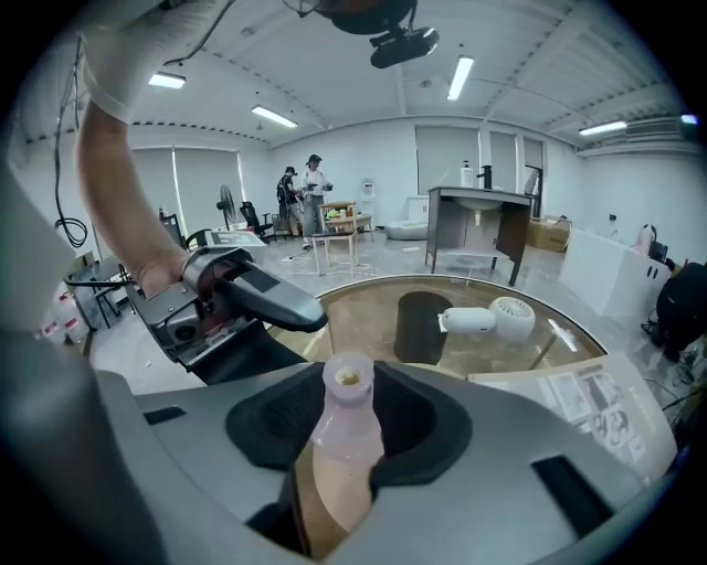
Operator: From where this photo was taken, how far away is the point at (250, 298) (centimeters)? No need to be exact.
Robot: 12 cm
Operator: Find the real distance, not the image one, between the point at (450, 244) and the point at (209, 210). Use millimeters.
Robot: 4809 mm
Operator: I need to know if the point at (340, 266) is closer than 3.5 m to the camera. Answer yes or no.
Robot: Yes
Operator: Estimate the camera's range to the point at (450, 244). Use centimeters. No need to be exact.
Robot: 153 cm
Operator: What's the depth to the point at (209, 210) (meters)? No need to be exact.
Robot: 3.08 m
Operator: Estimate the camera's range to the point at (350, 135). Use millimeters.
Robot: 3444 mm
